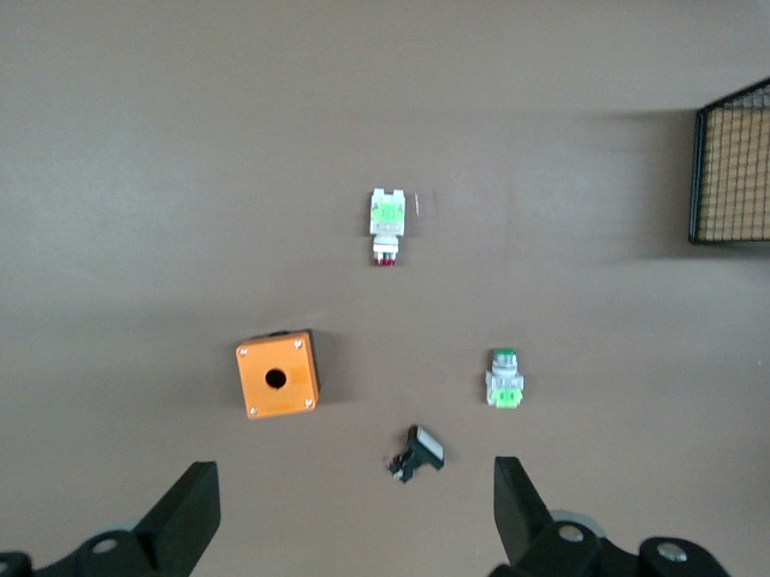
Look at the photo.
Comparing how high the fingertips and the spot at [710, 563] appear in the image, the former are higher.
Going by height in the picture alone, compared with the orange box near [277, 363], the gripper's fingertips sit lower.
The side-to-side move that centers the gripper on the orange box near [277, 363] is 4 inches to the left.
